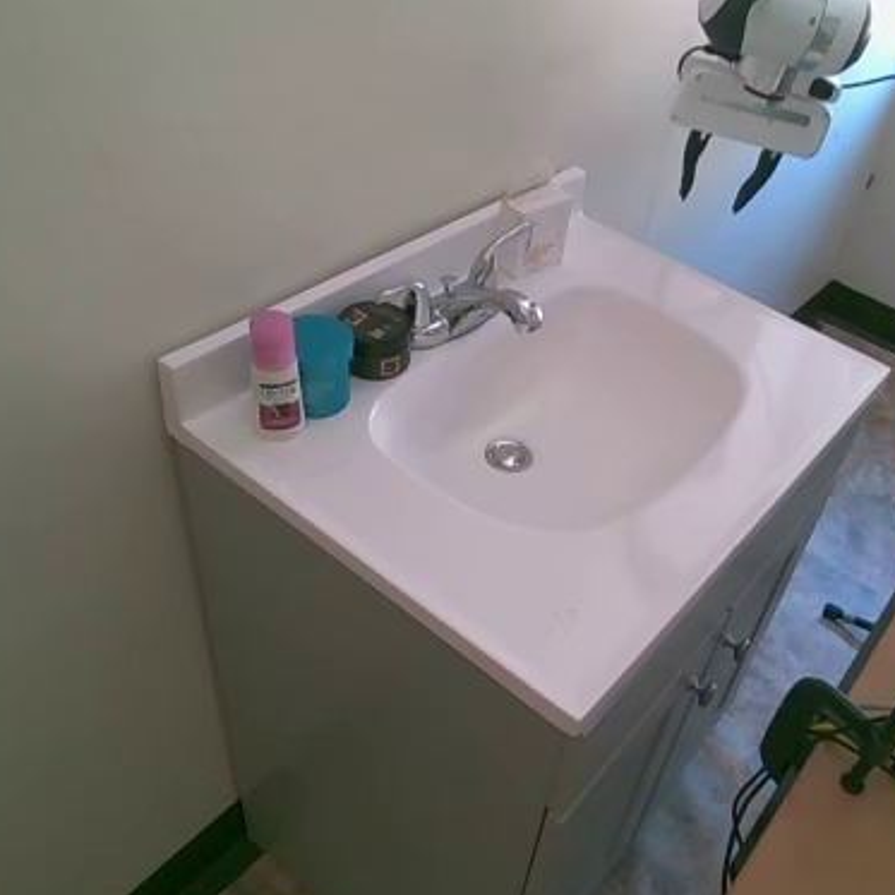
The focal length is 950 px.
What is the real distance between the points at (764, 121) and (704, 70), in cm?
10.0
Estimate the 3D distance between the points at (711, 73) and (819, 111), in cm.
13.9
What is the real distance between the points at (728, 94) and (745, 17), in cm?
19.3
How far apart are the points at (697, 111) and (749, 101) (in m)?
0.063
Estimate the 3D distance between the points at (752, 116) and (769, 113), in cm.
2.1
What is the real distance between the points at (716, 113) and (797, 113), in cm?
9.9
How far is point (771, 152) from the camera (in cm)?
118.4
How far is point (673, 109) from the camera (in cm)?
113.7
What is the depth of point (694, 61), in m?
1.111
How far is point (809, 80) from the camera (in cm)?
109.7
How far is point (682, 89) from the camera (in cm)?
112.1
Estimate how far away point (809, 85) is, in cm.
110.1
